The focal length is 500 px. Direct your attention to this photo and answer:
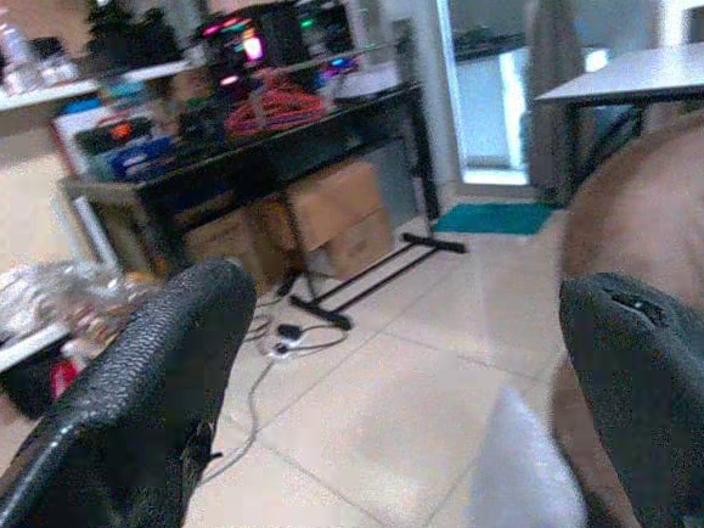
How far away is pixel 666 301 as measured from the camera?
7.6cm

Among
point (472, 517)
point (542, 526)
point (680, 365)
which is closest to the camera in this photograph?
point (680, 365)

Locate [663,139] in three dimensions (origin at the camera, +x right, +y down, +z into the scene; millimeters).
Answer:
(531, -213, 818)

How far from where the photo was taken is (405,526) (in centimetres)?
102.6

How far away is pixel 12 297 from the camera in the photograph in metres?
1.65

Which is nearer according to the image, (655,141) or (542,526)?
(542,526)

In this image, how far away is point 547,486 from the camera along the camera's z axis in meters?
0.63

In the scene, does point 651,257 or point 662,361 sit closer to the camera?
point 662,361

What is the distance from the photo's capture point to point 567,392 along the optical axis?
30.35 inches

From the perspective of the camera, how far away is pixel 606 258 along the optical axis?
75.0 cm

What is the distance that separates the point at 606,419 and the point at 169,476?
0.235 ft

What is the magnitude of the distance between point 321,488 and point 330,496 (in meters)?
0.04

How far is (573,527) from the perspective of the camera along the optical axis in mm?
611

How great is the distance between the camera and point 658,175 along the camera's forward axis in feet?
2.56

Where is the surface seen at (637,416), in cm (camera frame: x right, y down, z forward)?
(4.3, 2.3, 7.4)

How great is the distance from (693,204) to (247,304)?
0.88 m

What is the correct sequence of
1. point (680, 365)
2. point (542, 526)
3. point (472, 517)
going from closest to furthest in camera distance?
1. point (680, 365)
2. point (542, 526)
3. point (472, 517)

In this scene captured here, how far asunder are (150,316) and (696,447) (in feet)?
0.25

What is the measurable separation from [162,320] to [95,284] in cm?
154.1

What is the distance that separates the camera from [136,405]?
2.45 inches

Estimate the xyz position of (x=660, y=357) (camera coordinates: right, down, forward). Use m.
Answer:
(0.044, 0.013, 0.069)

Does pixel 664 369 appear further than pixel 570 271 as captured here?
No

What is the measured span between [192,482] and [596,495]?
2.282 ft
